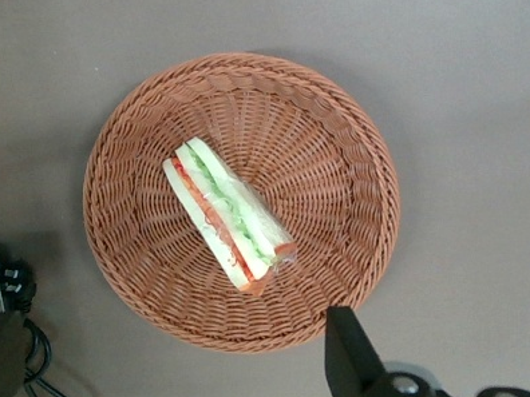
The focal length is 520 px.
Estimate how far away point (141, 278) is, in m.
0.518
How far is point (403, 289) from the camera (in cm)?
54.4
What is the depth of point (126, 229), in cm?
52.0
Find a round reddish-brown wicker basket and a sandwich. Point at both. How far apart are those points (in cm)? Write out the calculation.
Round reddish-brown wicker basket: pixel (288, 130), depth ≈ 50.7 cm
Sandwich: pixel (249, 243), depth ≈ 43.3 cm
Difference in the image plane ≈ 10.4 cm
Depth difference = 50.7 - 43.3 = 7.4 cm
Total distance = sqrt(difference in the image plane^2 + depth difference^2) = sqrt(10.4^2 + 7.4^2) = 12.8 cm
